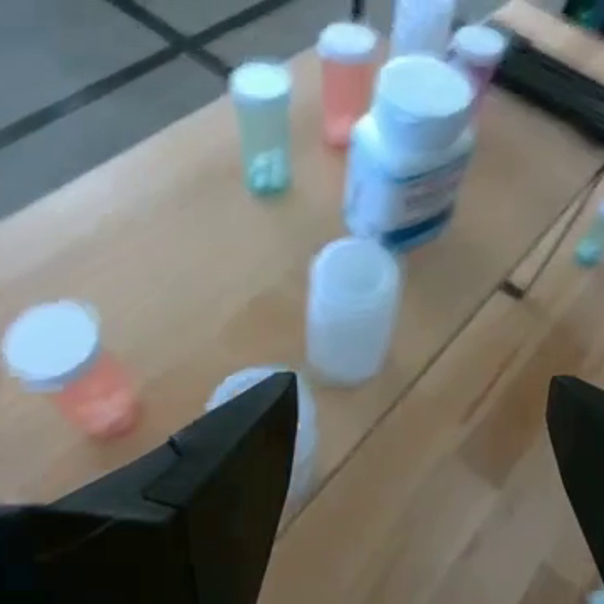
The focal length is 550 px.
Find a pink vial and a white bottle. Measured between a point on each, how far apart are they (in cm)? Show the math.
Pink vial: pixel (62, 366), depth ≈ 15.9 cm
White bottle: pixel (411, 136), depth ≈ 21.5 cm
Difference across the image ≈ 13.5 cm
Depth difference = 21.5 - 15.9 = 5.6 cm
Total distance = √(difference across the image² + depth difference²) = √(13.5² + 5.6²) = 14.6 cm
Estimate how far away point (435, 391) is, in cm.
39.7
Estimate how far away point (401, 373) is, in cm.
23.9
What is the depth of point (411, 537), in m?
0.343
